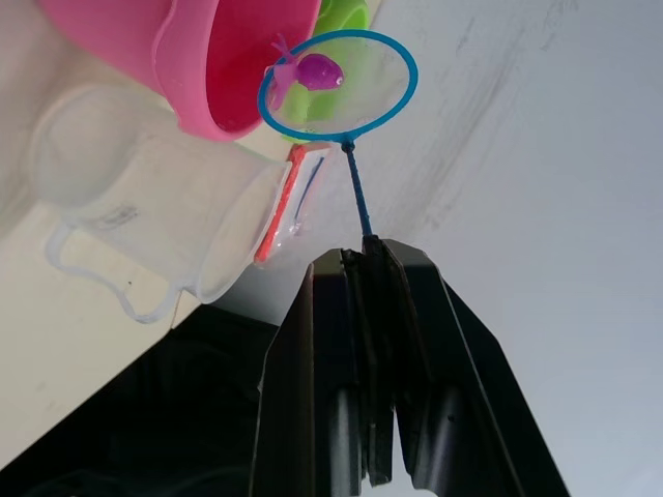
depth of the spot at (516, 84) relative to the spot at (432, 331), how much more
around 24.7 inches
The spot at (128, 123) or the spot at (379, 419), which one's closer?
the spot at (379, 419)
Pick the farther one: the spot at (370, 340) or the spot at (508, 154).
the spot at (508, 154)
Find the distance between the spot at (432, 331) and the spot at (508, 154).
around 29.3 inches
